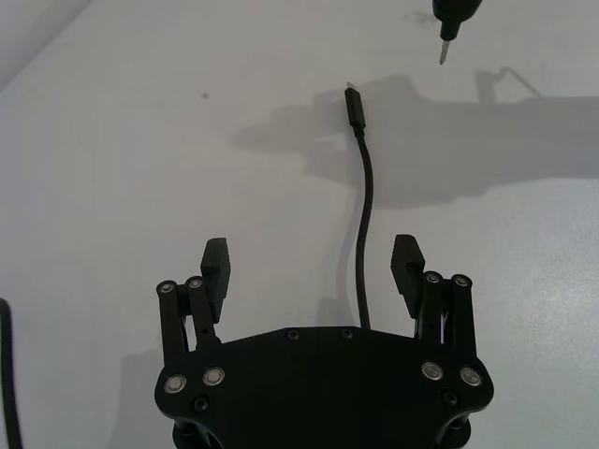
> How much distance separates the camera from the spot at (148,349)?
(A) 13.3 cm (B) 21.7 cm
B
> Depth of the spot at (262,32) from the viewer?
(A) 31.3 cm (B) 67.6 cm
A
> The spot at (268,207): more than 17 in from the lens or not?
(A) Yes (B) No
B
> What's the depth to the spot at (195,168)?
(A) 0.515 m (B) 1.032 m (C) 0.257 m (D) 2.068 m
C
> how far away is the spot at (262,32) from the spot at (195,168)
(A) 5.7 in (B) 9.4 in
A
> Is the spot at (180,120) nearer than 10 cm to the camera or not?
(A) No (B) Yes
A
